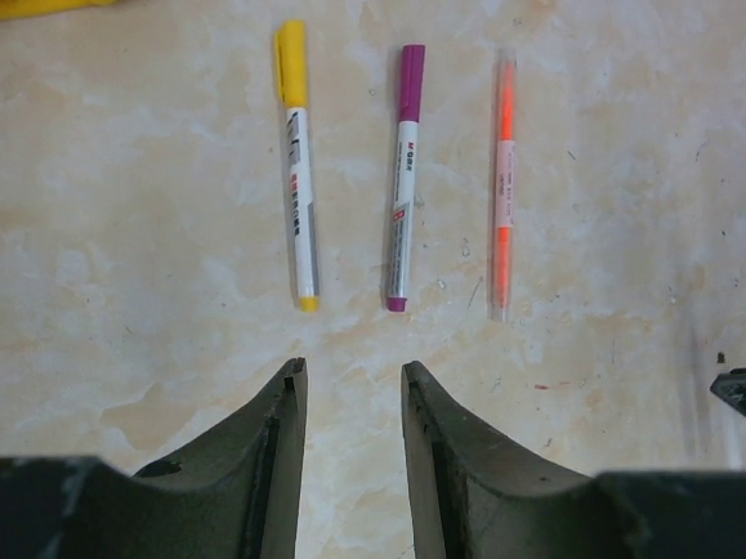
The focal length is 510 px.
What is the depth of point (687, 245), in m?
0.330
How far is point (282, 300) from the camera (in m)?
0.256
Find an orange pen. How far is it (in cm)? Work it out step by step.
Location: (505, 147)
Edges: (501, 320), (509, 49)
Span in the image = √((509 - 501)² + (320 - 49)²) = 271 px
True span ≈ 15.4 cm
Distance = focal length × true span / span in the image = 510 × 15.4 / 271 = 29.0 cm
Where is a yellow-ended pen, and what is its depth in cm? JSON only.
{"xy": [290, 39], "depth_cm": 24.1}
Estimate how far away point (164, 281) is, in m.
0.240
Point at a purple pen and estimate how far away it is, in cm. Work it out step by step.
Location: (414, 52)
Edges: (397, 312), (413, 46)
Span in the image = √((413 - 397)² + (312 - 46)²) = 266 px
True span ≈ 13.8 cm
Distance = focal length × true span / span in the image = 510 × 13.8 / 266 = 26.5 cm
